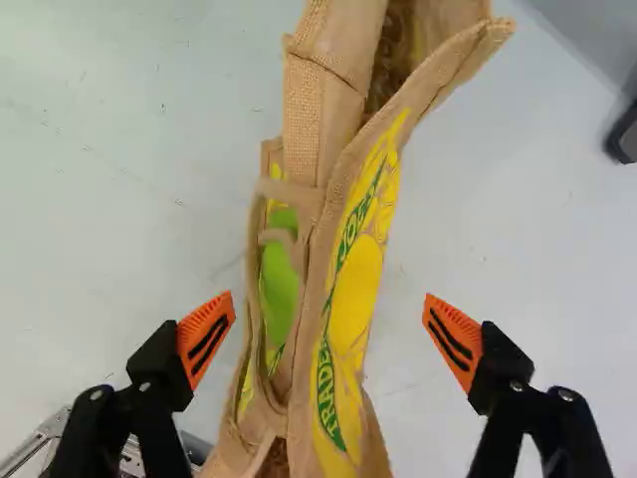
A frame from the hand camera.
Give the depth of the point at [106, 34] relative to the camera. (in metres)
0.36 m
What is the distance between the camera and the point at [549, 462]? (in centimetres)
9 cm
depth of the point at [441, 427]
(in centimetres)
50 cm
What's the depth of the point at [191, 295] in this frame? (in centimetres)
43 cm
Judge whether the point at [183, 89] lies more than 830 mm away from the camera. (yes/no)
no
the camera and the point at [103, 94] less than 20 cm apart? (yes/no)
no
